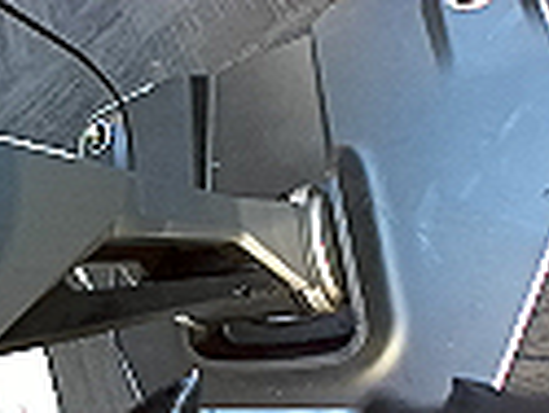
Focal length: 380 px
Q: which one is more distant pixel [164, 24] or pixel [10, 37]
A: Pixel [10, 37]
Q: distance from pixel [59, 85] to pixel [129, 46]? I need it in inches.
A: Approximately 10.1 in
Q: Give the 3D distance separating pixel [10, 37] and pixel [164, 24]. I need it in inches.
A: Approximately 23.3 in
